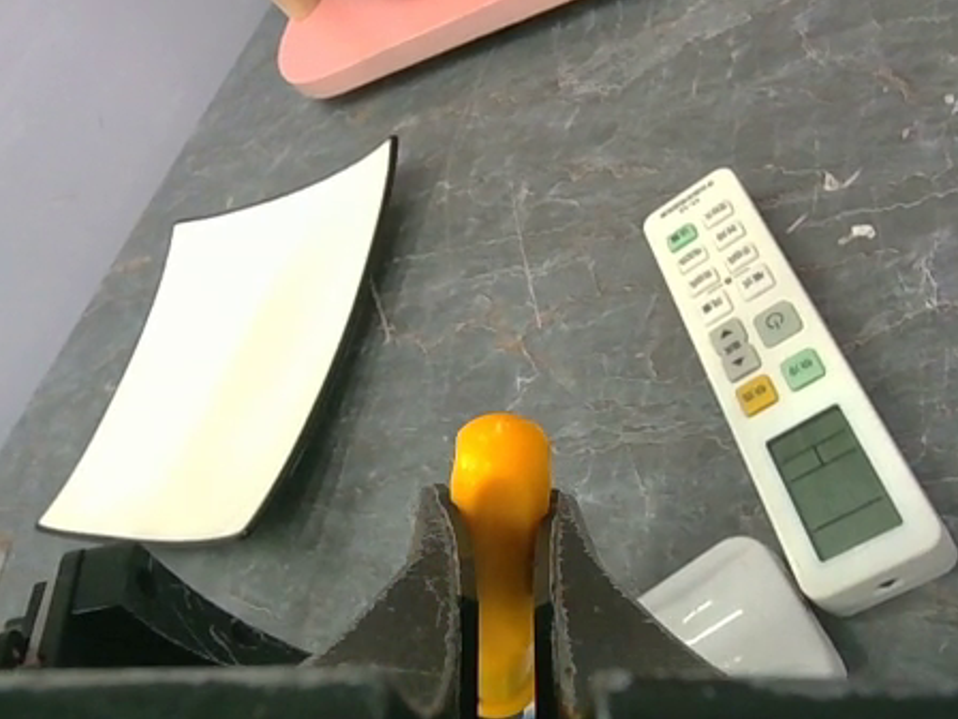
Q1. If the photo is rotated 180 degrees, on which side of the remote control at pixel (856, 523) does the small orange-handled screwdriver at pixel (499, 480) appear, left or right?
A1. right

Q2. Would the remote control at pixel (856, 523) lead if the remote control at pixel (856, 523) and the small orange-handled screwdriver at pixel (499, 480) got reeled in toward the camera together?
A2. no

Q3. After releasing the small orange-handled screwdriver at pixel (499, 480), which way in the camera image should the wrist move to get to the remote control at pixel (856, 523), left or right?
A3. right

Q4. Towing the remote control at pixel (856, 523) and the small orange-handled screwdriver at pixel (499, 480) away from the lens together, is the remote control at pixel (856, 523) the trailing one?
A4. no

